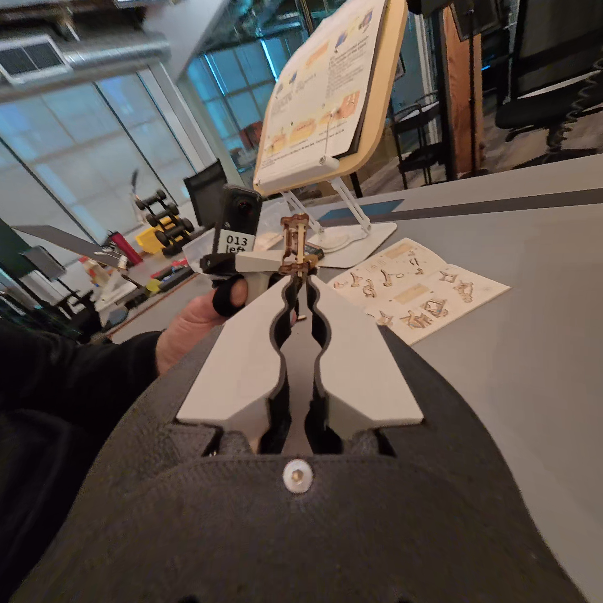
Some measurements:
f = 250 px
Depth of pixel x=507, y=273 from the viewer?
294 mm
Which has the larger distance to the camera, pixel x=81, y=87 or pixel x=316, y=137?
Pixel x=81, y=87
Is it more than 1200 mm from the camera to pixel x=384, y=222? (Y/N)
N
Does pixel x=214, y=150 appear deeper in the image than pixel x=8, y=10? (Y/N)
Y
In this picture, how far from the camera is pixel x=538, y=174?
449 mm
